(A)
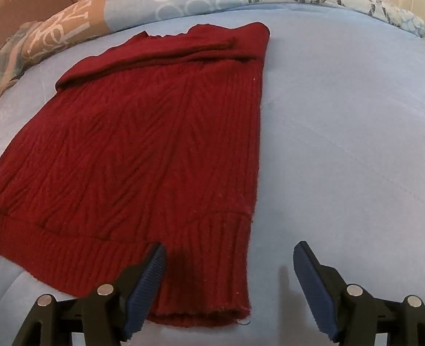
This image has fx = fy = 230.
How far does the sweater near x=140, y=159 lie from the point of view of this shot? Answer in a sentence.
I'd estimate 19.7cm.
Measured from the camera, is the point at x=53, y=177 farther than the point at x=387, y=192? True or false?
true
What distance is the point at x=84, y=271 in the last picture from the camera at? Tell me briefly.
Depth: 13.2cm.
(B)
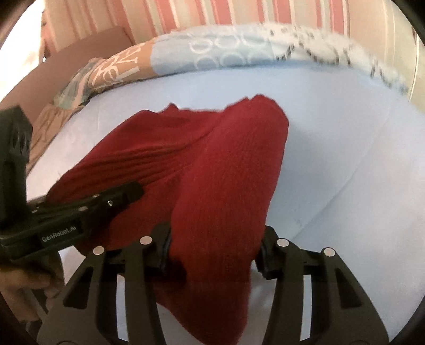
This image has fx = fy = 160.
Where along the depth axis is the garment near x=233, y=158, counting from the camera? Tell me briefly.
Roughly 10.3cm from the viewpoint.
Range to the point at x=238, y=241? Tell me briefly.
About 7.5cm.
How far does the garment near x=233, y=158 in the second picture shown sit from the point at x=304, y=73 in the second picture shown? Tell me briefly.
About 53.2cm apart.
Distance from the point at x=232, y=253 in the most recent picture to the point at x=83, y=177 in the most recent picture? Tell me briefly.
13.8cm or so.
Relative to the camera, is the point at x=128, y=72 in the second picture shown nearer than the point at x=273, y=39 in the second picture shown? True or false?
false
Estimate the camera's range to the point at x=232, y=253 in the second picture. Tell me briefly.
About 7.2cm.
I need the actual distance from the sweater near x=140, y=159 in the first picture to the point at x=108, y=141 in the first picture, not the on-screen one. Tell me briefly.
Approximately 5.5cm.
